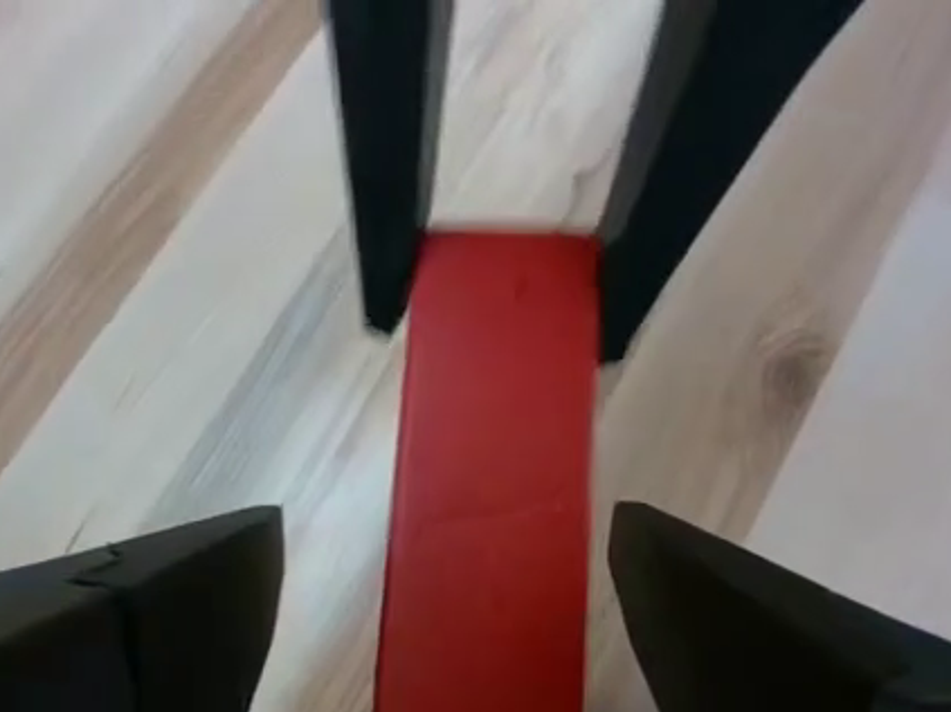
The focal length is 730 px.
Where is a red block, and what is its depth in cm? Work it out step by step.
Location: (484, 614)
Edges: (393, 518), (588, 526)
Size in pixels = sqrt((588 - 393)^2 + (526 - 518)^2) = 195 px
True size: about 2.4 cm
Depth = focal length * true size / size in pixels = 730 * 2.4 / 195 = 9.0 cm
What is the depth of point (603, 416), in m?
0.18
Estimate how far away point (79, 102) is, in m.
0.23
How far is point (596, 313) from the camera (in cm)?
9.5
